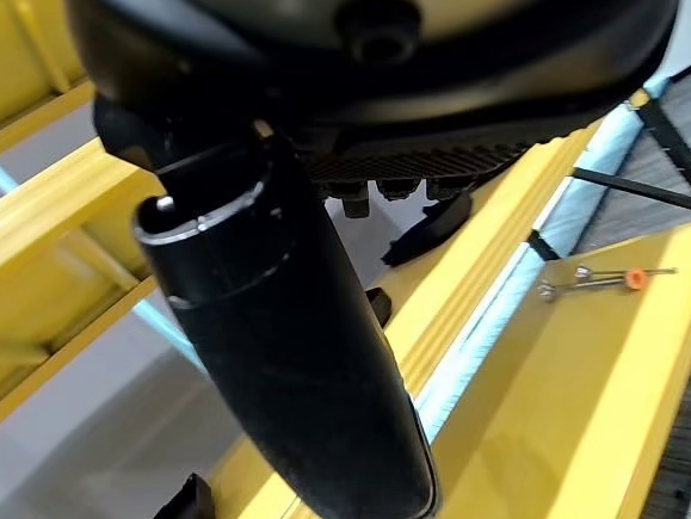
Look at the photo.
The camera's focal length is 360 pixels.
[request] How far is the spot at pixel 500,144 to the spot at pixel 351,346?
A) 1.2cm B) 4.5cm C) 2.4cm D) 0.6cm
[reply] B)
[request] The spot at pixel 337,245 to the spot at pixel 408,39, how far?
A) 10.2cm B) 5.7cm C) 3.1cm D) 18.5cm
[reply] C)
[request] I want to know how far the spot at pixel 433,147 is from the spot at pixel 310,468.
A) 6.2cm B) 2.9cm
[reply] A)
[request] Distance of the spot at pixel 351,346 from the lens?
A) 6.0cm B) 1.6cm C) 0.8cm D) 3.1cm
[reply] A)
[request] Need depth of the spot at pixel 310,468 from the camera.
A) 6.5cm B) 3.0cm C) 29.9cm D) 13.9cm
[reply] A)
[request] How far from the camera would you say the spot at pixel 433,147 is?
A) 6.3cm B) 4.1cm
[reply] A)
[request] By what amount is the spot at pixel 424,487 deeper than the spot at pixel 408,39?
A) 0.7cm B) 2.7cm C) 1.4cm
[reply] B)
